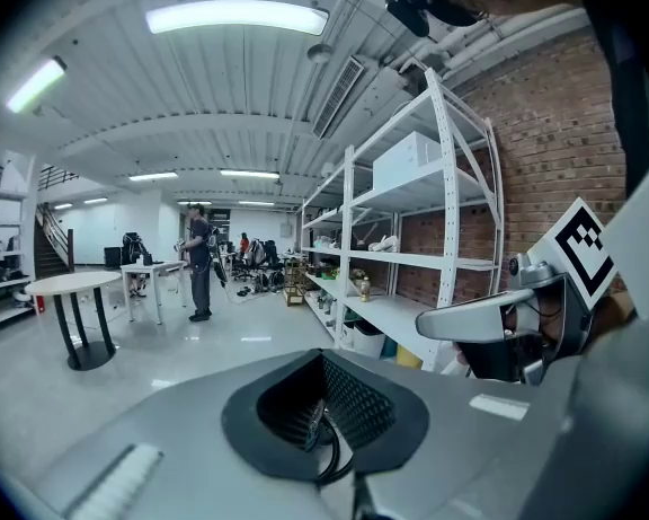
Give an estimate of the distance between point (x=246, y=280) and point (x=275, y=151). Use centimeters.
337.1 centimeters
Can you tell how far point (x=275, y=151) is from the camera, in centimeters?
300.6 centimeters
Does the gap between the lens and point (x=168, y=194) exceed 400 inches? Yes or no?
no
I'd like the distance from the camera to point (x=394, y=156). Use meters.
0.936 meters
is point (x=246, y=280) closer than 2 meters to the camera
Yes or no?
no
